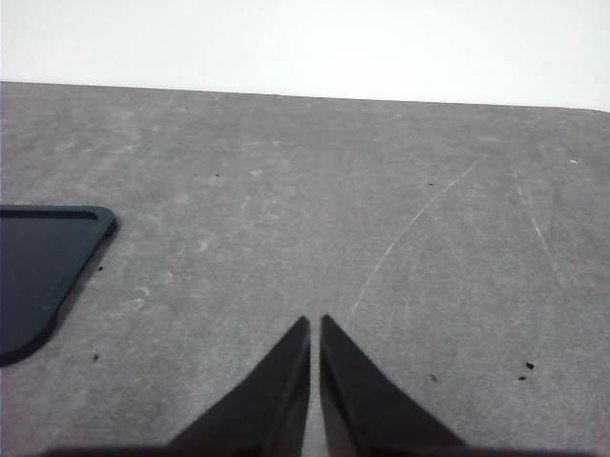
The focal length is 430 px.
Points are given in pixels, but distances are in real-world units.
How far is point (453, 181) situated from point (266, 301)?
0.276 metres

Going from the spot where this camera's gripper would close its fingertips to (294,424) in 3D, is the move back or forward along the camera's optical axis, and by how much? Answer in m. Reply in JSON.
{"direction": "back", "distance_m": 0.031}

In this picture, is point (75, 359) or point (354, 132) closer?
point (75, 359)

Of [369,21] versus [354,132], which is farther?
[369,21]

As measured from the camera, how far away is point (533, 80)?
26.89 inches

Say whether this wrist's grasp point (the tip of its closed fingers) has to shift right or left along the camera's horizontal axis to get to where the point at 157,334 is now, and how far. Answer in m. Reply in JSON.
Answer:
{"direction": "left", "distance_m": 0.097}

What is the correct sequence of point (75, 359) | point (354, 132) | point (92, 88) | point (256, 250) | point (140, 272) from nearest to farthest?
point (75, 359)
point (140, 272)
point (256, 250)
point (354, 132)
point (92, 88)

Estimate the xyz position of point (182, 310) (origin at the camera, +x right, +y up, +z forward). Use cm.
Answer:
(-8.7, -5.6, 28.7)

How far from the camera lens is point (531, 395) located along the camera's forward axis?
0.809ft

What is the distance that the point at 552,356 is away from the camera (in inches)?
10.73

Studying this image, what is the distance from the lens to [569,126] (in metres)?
0.652

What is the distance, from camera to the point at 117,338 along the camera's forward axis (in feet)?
0.870

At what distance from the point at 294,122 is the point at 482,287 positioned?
1.214 ft

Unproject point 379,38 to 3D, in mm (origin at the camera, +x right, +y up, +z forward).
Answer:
(101, 285, 650)

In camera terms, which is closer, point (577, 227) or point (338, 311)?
point (338, 311)

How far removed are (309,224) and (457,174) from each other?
0.674 ft

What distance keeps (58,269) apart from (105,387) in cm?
11.5

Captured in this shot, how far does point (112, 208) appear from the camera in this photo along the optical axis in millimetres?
389

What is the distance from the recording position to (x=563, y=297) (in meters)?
0.320

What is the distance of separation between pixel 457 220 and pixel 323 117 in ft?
0.960

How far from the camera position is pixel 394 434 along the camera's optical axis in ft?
0.223

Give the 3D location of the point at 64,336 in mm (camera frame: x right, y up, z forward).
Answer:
(-151, -67, 264)

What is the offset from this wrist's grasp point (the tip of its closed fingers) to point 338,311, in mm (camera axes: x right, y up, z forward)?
(17, -28, 170)

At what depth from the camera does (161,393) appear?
234mm

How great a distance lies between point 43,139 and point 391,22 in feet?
1.619

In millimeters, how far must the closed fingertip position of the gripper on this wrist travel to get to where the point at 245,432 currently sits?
55

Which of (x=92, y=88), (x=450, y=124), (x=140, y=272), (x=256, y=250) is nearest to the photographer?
(x=140, y=272)
